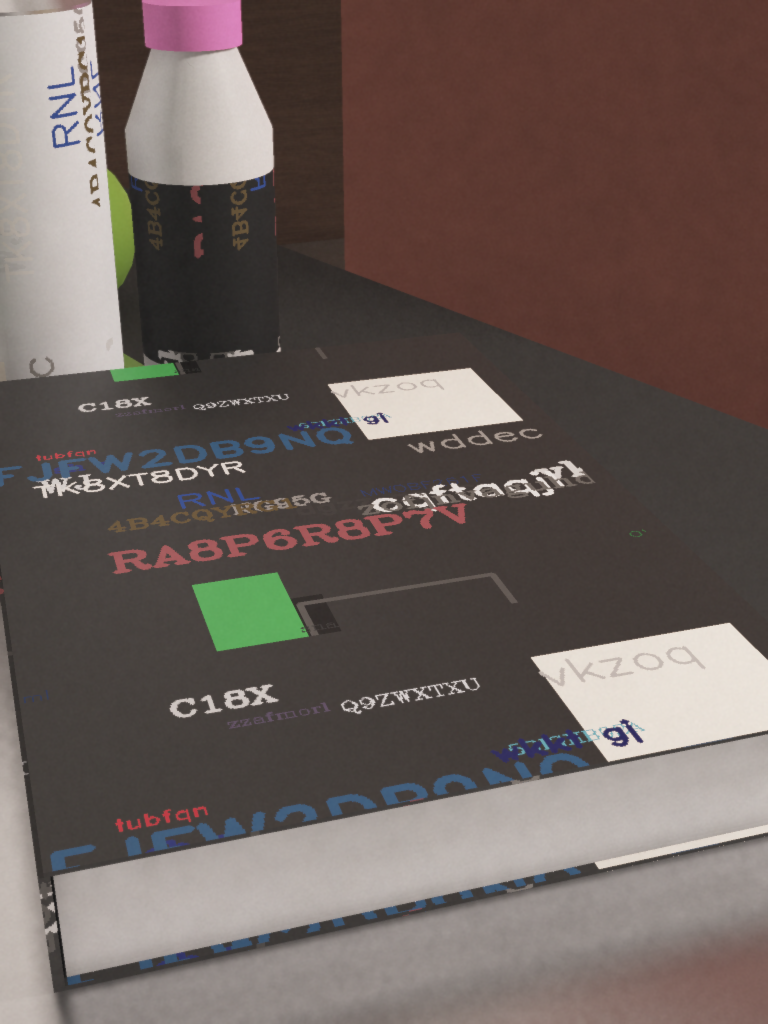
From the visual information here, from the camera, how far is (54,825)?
24.1 cm

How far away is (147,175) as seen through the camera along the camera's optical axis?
44.2 cm

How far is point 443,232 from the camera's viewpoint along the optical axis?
0.81 metres

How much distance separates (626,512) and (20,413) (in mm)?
175

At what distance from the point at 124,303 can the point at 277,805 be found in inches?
14.76

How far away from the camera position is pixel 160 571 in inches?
12.64

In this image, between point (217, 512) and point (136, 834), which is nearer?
point (136, 834)

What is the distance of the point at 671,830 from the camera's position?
0.27 m

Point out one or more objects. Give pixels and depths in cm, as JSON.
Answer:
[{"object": "bottle", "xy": [201, 190], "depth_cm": 43.9}]

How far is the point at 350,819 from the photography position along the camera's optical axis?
0.25 m

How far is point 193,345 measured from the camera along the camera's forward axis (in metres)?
0.46

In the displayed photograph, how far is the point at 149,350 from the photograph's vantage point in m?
0.47

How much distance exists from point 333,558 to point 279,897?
95mm

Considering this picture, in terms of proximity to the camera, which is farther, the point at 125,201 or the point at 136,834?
the point at 125,201

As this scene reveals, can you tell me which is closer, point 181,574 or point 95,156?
point 181,574

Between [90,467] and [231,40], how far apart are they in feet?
0.49

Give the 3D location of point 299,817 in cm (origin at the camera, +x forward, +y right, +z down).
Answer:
(24.3, -1.5, 5.2)

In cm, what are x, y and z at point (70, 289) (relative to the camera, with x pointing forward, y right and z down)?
(43.1, -9.5, -6.8)
